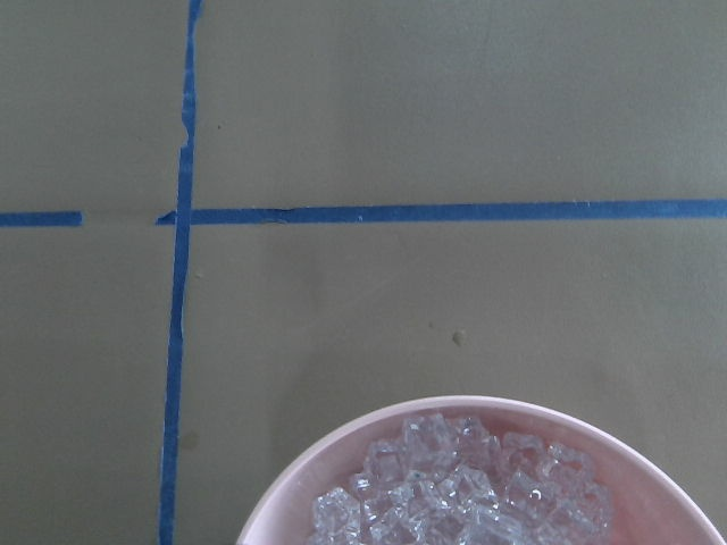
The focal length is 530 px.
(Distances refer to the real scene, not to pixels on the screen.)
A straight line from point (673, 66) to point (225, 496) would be 0.358 m long.
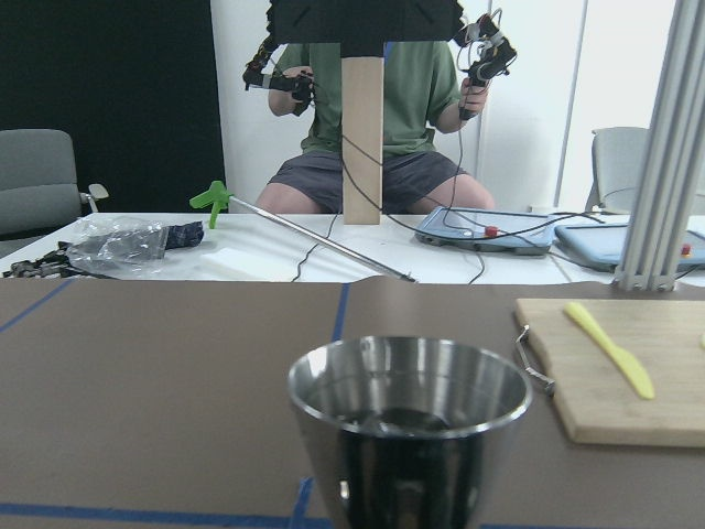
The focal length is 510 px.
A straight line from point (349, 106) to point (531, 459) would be 0.976 m long.
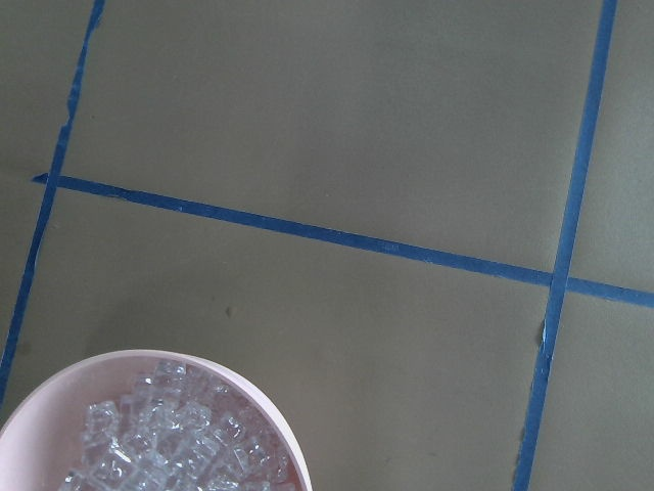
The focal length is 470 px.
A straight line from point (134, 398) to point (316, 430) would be 0.131 m long.
